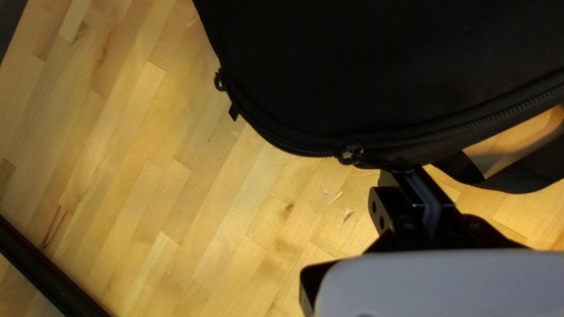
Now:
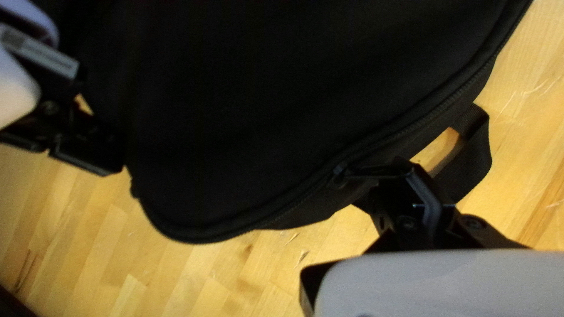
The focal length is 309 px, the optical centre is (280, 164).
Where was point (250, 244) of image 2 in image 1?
[291, 203]
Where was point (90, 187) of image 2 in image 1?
[126, 142]
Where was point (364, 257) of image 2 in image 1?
on the gripper
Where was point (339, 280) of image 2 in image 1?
on the gripper
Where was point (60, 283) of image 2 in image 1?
[89, 240]
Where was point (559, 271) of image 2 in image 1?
on the gripper
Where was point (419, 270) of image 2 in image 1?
on the gripper
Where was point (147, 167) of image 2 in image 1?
moved
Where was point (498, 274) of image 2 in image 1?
on the gripper
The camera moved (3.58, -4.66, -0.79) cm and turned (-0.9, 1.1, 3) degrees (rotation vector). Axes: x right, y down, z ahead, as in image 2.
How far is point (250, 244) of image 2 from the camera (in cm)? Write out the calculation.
In image 1: (291, 203)
Lens distortion: small
With the camera's turn undone = (291, 203) rotated by (0.9, -1.1, -3) degrees = (287, 198)
Parallax in y = 198 − 244 = -46 px
Pixels from centre = 198 − 164 = 34 px
Depth = (focal length × move down − pixels from centre × move ahead) ÷ parallax = (309 × (-4.66) − 34 × (-0.79)) ÷ (-46) = (-1439.94 − (-26.86)) ÷ (-46) = -1413.08 ÷ (-46) = 30.7 cm
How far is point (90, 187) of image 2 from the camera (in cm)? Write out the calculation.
In image 1: (126, 142)
Lens distortion: small
With the camera's turn undone = (126, 142) rotated by (0.9, -1.1, -3) degrees = (117, 145)
Parallax in y = 145 − 187 = -42 px
Pixels from centre = 145 − 164 = -19 px
Depth = (focal length × move down − pixels from centre × move ahead) ÷ parallax = (309 × (-4.66) − (-19) × (-0.79)) ÷ (-42) = (-1439.94 − 15.01) ÷ (-42) = -1454.95 ÷ (-42) = 34.6 cm
